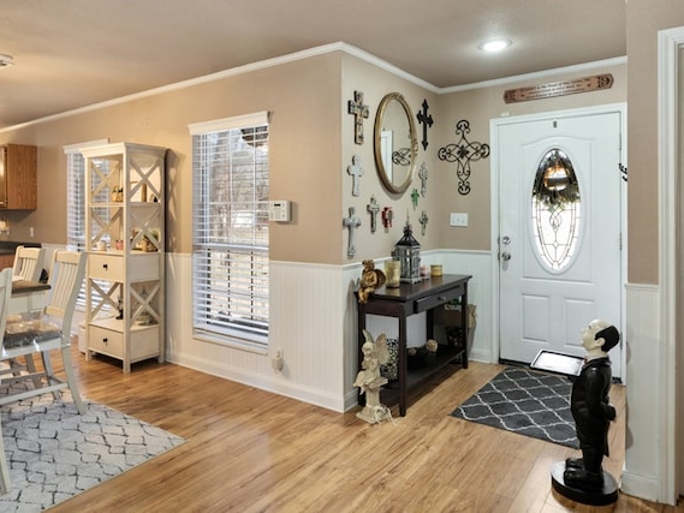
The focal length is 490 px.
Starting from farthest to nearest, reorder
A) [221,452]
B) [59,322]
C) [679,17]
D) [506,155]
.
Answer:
[59,322]
[506,155]
[221,452]
[679,17]

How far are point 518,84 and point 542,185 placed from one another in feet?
2.73

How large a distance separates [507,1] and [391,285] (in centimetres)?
183

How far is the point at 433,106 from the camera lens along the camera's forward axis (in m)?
4.26

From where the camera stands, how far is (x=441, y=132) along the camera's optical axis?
434 centimetres

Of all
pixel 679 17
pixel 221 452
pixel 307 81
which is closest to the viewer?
pixel 679 17

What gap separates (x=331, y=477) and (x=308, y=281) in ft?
4.34

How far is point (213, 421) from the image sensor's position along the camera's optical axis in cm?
307

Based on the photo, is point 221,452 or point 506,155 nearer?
point 221,452

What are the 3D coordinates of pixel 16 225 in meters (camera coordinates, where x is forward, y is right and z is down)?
(6.16, -4.00, -0.38)

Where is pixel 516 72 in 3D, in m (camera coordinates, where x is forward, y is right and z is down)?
(3.83, 1.36, -1.43)

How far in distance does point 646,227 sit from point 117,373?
3.81m

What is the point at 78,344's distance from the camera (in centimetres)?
486

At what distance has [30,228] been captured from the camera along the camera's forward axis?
19.4ft

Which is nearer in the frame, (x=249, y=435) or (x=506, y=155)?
(x=249, y=435)

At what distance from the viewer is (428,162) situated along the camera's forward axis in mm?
4243

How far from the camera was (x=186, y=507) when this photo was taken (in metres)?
2.15

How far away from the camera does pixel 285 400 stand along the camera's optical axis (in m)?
3.42

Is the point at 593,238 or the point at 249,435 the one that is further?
the point at 593,238

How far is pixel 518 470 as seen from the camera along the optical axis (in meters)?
2.44

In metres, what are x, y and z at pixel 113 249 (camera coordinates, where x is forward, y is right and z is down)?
(4.37, -2.00, -0.06)

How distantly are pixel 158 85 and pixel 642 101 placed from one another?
3.61m

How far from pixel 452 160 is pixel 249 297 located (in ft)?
6.88
